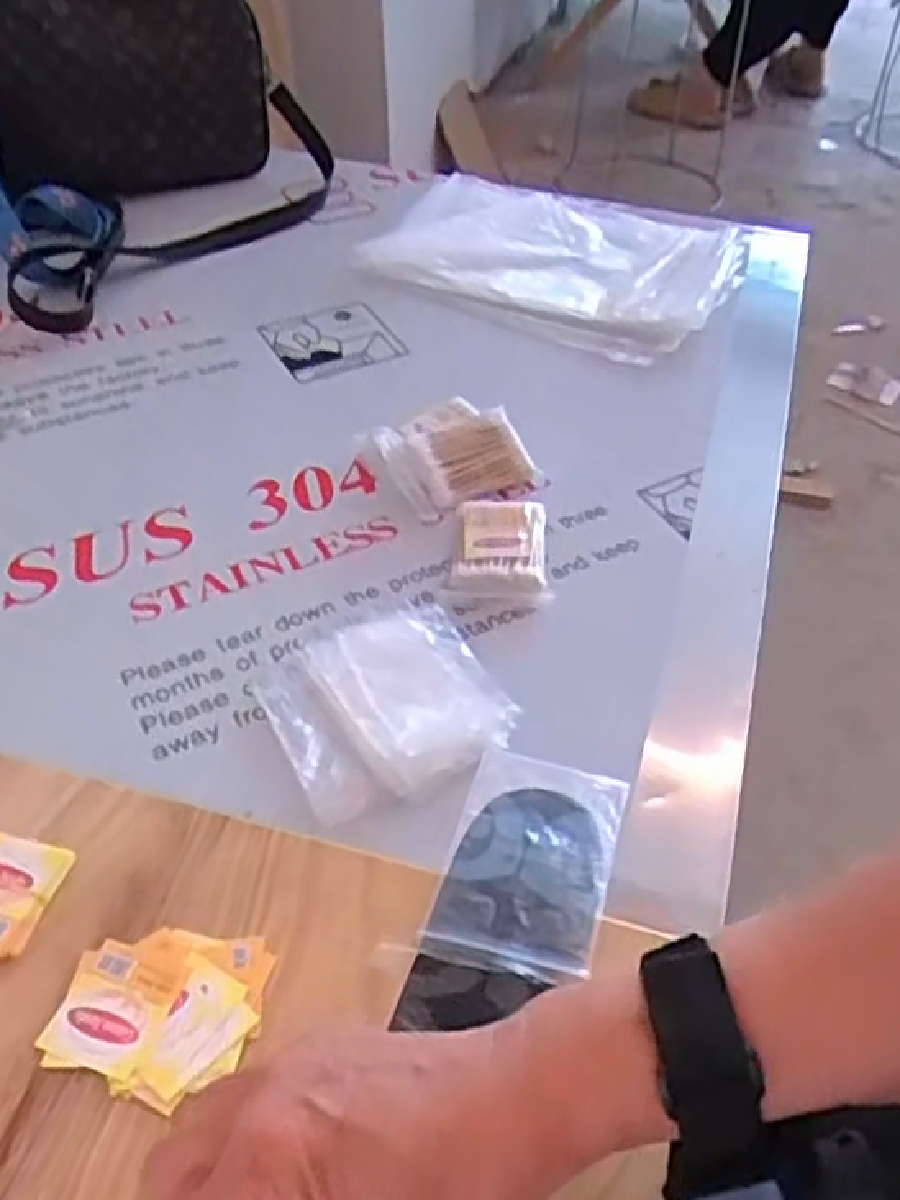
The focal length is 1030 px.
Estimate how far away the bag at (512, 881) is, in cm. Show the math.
Edge pixels: (556, 764), (500, 972)
Actual size: about 8.9 cm
Size in pixels = sqrt((556 - 500)^2 + (972 - 764)^2) = 215 px
Depth = focal length * actual size / size in pixels = 1030 * 8.9 / 215 = 42.6 cm
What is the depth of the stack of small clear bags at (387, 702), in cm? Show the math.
Edge pixels: (287, 758), (479, 661)
Actual size: about 11.3 cm
Size in pixels = sqrt((479 - 287)^2 + (758 - 661)^2) = 215 px
Depth = focal length * actual size / size in pixels = 1030 * 11.3 / 215 = 54.1 cm
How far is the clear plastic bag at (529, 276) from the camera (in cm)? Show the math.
Edge pixels: (363, 242), (716, 310)
Actual size: about 32.6 cm
Size in pixels = sqrt((716 - 363)^2 + (310 - 242)^2) = 359 px
Depth = focal length * actual size / size in pixels = 1030 * 32.6 / 359 = 93.5 cm
